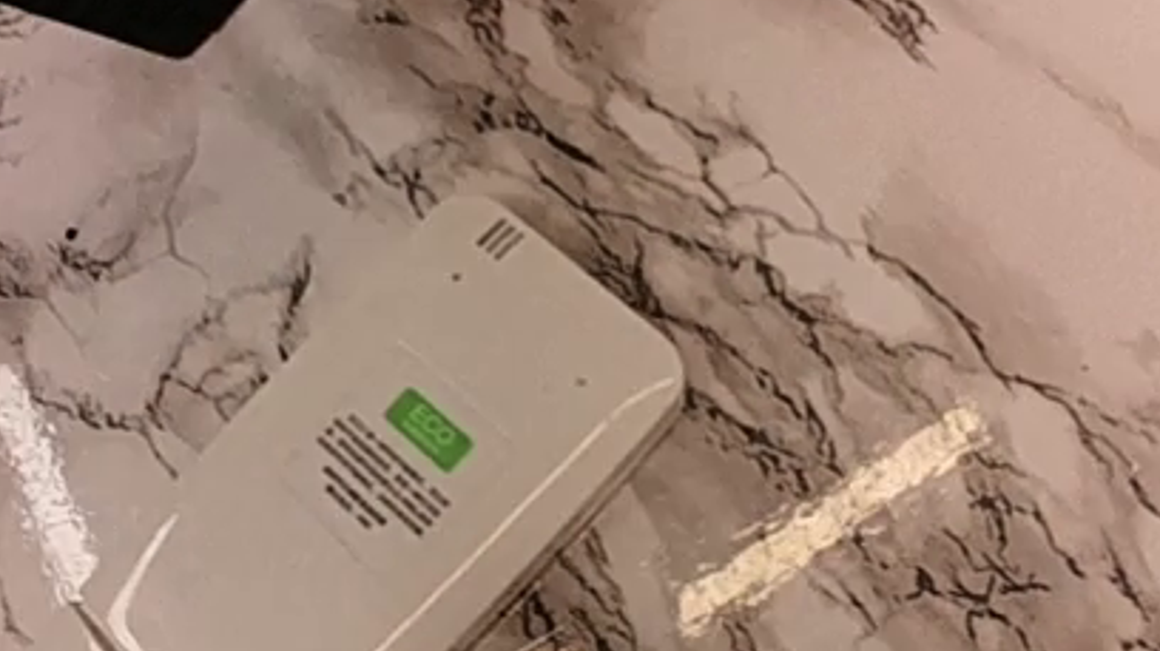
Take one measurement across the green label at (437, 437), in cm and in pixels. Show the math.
True size ≈ 1.4 cm
Edges: (398, 401), (461, 459)
Size in the image = √((461 − 398)² + (459 − 401)²) = 86 px
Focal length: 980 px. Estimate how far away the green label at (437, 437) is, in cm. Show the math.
Distance = focal length × true size ÷ size in the image = 980 × 1.4 ÷ 86 = 16.0 cm
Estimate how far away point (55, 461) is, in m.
0.18
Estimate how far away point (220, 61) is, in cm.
20.9
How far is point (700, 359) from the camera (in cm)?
17.4
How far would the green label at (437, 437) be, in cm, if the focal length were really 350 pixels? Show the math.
Distance = focal length × true size ÷ size in the image = 350 × 1.4 ÷ 86 = 5.7 cm
